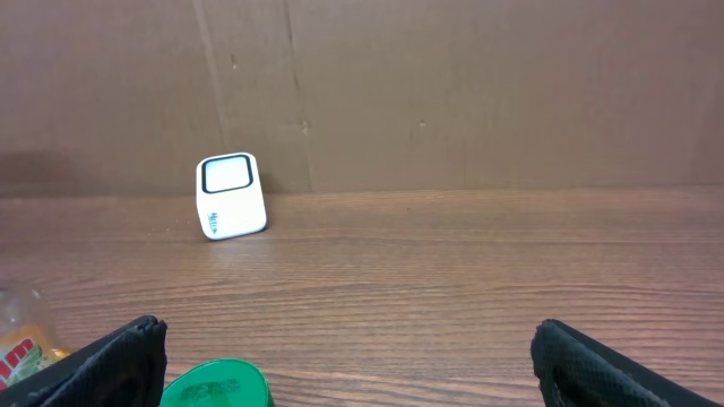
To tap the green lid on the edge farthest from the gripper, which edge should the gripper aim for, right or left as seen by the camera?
left
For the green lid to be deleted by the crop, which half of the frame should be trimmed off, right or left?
left
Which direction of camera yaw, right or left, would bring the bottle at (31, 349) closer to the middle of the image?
left
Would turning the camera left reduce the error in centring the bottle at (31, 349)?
yes
